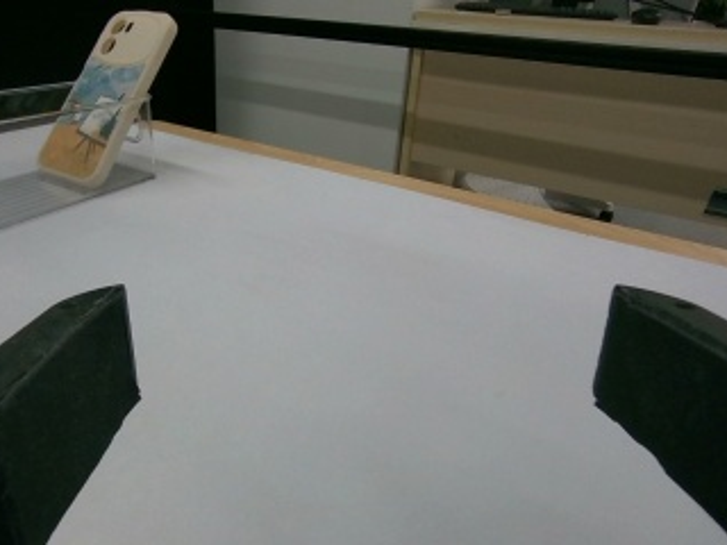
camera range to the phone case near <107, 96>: 40.2cm
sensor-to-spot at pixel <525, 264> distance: 35.0cm
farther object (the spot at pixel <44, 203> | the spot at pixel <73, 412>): the spot at pixel <44, 203>
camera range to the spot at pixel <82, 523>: 15.6cm
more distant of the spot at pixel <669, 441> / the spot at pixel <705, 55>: the spot at pixel <705, 55>
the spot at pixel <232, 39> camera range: 165.4cm
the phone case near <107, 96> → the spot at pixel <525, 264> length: 36.3cm
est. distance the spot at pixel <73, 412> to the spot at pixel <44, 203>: 36.9cm
